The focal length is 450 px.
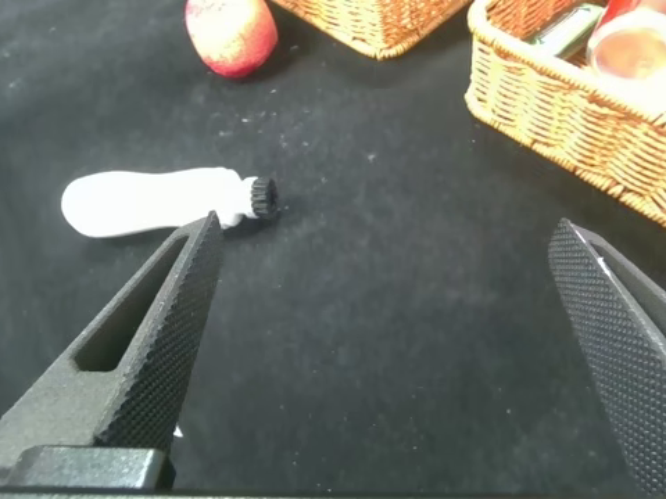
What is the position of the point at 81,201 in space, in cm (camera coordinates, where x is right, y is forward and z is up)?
(-17.3, 31.7, 3.3)

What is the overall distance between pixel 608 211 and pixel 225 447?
0.838 feet

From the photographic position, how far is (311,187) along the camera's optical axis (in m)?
0.319

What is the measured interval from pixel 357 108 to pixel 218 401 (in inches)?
9.11

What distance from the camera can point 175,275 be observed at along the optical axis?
105 millimetres

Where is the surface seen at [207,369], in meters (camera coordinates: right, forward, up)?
(-0.073, 0.267, -0.071)

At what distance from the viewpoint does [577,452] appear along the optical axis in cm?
20.1

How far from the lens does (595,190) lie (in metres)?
0.268

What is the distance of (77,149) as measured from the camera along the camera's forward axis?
1.306ft

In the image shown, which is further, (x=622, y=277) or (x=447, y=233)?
(x=447, y=233)

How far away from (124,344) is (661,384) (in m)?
0.104

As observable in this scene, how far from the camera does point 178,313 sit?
0.100 metres

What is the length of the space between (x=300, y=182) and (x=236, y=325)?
111 millimetres

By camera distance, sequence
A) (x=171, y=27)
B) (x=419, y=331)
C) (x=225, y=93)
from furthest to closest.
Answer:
(x=171, y=27) > (x=225, y=93) > (x=419, y=331)

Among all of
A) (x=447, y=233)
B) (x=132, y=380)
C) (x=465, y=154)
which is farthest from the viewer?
(x=465, y=154)

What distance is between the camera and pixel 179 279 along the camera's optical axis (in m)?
0.103

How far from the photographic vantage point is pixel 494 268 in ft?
0.844

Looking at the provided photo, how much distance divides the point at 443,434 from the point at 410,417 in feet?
0.059

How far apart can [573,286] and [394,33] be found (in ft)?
0.992

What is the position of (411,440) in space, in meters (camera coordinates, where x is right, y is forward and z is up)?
(0.039, 0.221, -0.095)

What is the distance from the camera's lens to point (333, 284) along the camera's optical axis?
0.906ft

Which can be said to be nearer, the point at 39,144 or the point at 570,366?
the point at 570,366

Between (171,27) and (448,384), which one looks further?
(171,27)
